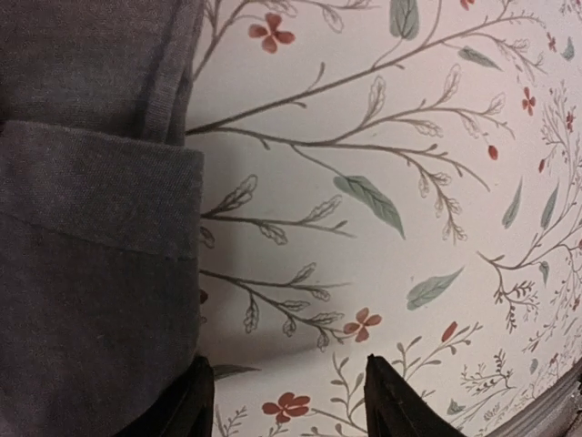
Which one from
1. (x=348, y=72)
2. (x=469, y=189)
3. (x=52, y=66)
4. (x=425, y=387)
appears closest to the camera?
(x=52, y=66)

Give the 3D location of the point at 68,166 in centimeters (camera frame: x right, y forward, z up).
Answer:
(-5.5, 6.4, 1.2)

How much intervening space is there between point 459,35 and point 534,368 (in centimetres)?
26.6

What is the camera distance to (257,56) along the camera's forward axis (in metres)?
0.078

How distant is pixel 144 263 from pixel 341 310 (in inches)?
2.64

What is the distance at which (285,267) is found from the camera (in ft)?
0.309

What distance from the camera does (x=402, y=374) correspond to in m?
0.124

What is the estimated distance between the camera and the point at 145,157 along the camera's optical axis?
2.73 inches

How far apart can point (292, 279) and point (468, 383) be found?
0.148 metres

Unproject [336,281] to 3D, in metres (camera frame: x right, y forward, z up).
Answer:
(0.016, 0.101, -0.022)

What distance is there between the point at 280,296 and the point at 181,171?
0.049m

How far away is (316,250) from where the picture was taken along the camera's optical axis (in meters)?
0.096

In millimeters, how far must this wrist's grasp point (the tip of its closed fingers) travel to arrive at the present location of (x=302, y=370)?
14

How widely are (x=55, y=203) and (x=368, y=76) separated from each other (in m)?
0.098

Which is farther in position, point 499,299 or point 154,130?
point 499,299

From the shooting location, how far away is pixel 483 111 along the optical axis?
0.346 feet

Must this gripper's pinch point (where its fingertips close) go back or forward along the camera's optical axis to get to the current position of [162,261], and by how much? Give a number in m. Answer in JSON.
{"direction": "back", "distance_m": 0.017}

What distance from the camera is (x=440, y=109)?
9.9 centimetres

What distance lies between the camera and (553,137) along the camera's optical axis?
0.414 ft

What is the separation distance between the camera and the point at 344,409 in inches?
4.67

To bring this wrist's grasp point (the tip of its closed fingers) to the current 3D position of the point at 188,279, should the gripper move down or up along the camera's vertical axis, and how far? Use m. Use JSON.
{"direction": "up", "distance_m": 0.034}

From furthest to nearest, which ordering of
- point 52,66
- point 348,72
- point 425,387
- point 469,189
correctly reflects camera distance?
point 425,387, point 469,189, point 348,72, point 52,66

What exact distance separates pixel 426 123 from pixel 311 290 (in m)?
0.070

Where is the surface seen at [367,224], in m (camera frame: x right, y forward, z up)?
(0.026, 0.100, -0.003)

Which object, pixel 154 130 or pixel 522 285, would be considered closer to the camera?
pixel 154 130

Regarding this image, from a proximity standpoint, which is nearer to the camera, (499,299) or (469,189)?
(469,189)

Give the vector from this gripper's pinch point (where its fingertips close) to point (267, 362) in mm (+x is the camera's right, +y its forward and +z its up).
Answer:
(-8, 7, 0)
